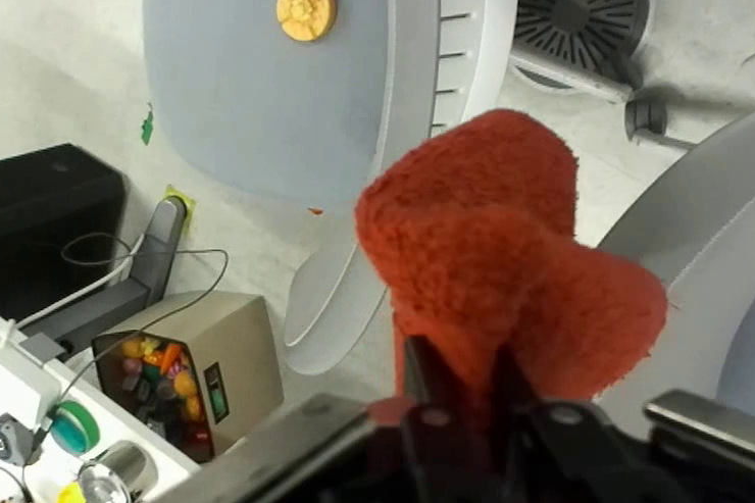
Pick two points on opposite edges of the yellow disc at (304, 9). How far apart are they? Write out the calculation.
Physical size ≈ 7.8 cm
Opposite edges: (275, 9), (337, 9)
Size in the image = 337 - 275 = 62 px
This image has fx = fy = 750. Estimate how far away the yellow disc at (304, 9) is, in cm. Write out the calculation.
Depth = focal length · physical size / size in the image = 750 · 7.8 / 62 = 94.4 cm
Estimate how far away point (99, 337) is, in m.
1.626
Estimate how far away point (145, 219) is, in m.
1.792
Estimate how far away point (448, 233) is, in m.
0.161
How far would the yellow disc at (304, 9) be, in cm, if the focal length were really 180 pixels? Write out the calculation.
Depth = focal length · physical size / size in the image = 180 · 7.8 / 62 = 22.6 cm
